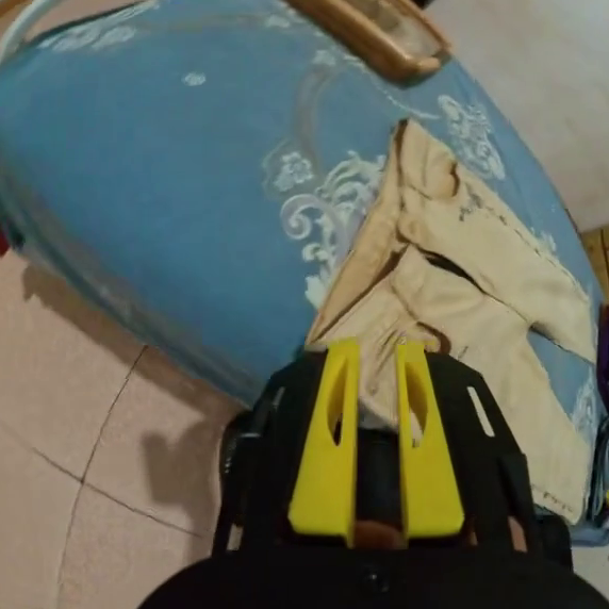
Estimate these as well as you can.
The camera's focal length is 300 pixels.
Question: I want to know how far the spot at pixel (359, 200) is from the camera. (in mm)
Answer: 399 millimetres

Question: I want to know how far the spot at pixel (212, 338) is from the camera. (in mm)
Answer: 299 millimetres

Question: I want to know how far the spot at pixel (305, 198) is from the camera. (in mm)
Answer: 361 millimetres

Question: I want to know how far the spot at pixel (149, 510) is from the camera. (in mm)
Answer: 659 millimetres

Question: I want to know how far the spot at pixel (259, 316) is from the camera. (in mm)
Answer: 305 millimetres

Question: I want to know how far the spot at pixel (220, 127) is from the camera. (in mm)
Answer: 336 millimetres

